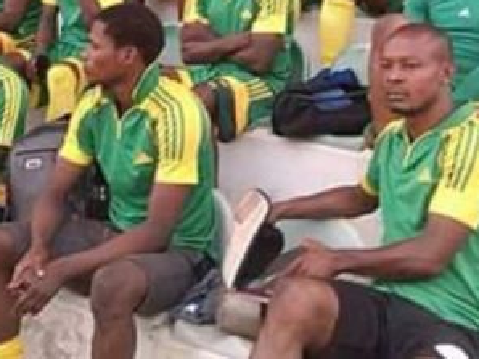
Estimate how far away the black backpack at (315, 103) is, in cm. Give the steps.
Opposite edges: (273, 107), (370, 107)
Real span ≈ 30.4 cm
Span in pixels = 370 − 273 = 97 px
Focal length ≈ 1330 px
Distance from the camera = focal length × real span / span in pixels = 1330 × 30.4 / 97 = 416.8 cm
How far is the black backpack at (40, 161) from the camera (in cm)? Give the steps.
Opposite edges: (7, 184), (105, 184)
Real span ≈ 28.2 cm
Span in pixels = 105 − 7 = 98 px
Distance from the camera = focal length × real span / span in pixels = 1330 × 28.2 / 98 = 382.7 cm
